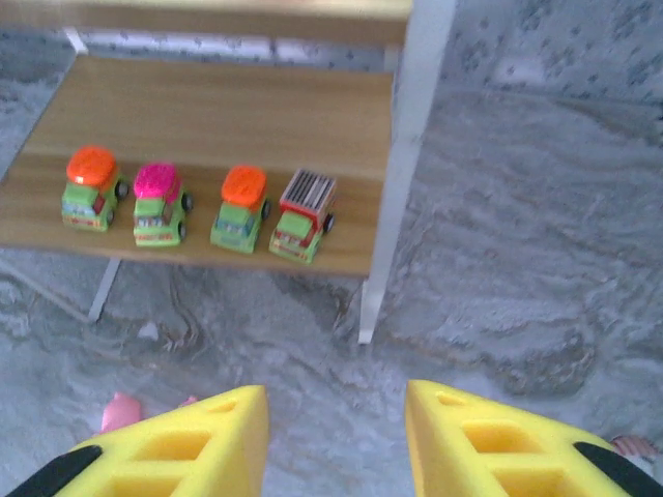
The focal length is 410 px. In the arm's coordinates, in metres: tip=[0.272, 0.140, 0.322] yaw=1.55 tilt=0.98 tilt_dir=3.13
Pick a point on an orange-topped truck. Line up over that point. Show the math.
Orange-topped truck: pixel (91, 188)
Where the gripper would land: (344, 465)
Offset right in the image ≈ -0.161 m
Offset up in the image ≈ 0.154 m
Image right, in the arm's axes = (cos(yaw), sin(yaw)) = (cos(1.55), sin(1.55)) = (0.021, 1.000)
Image up, in the arm's axes = (-sin(yaw), cos(yaw)) = (-1.000, 0.021)
Move = offset right × image right + offset up × image up = -0.161 × (0.021, 1.000) + 0.154 × (-1.000, 0.021) = (-0.157, -0.158) m
New position = tip + move = (0.272, 0.140) + (-0.157, -0.158) = (0.115, -0.018) m
Length of the move = √((-0.157)² + (-0.158)²) = 0.223 m
Lined up before moving (within 0.02 m)? 0.223 ≥ 0.02, so no
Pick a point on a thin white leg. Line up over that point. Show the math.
Thin white leg: pixel (398, 156)
Where the gripper would land: (344, 465)
Offset right in the image ≈ 0.025 m
Offset up in the image ≈ 0.097 m
Image right, in the arm's axes = (cos(yaw), sin(yaw)) = (cos(1.55), sin(1.55)) = (0.021, 1.000)
Image up, in the arm's axes = (-sin(yaw), cos(yaw)) = (-1.000, 0.021)
Move = offset right × image right + offset up × image up = 0.025 × (0.021, 1.000) + 0.097 × (-1.000, 0.021) = (-0.096, 0.027) m
New position = tip + move = (0.272, 0.140) + (-0.096, 0.027) = (0.176, 0.167) m
Length of the move = √((-0.096)² + 0.027²) = 0.100 m
Lined up before moving (within 0.02 m)? 0.100 ≥ 0.02, so no
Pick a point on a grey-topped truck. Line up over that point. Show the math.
Grey-topped truck: pixel (304, 213)
Where the gripper would land: (344, 465)
Offset right in the image ≈ -0.021 m
Offset up in the image ≈ 0.129 m
Image right, in the arm's axes = (cos(yaw), sin(yaw)) = (cos(1.55), sin(1.55)) = (0.021, 1.000)
Image up, in the arm's axes = (-sin(yaw), cos(yaw)) = (-1.000, 0.021)
Move = offset right × image right + offset up × image up = -0.021 × (0.021, 1.000) + 0.129 × (-1.000, 0.021) = (-0.129, -0.018) m
New position = tip + move = (0.272, 0.140) + (-0.129, -0.018) = (0.143, 0.122) m
Length of the move = √((-0.129)² + (-0.018)²) = 0.130 m
Lined up before moving (within 0.02 m)? 0.130 ≥ 0.02, so no
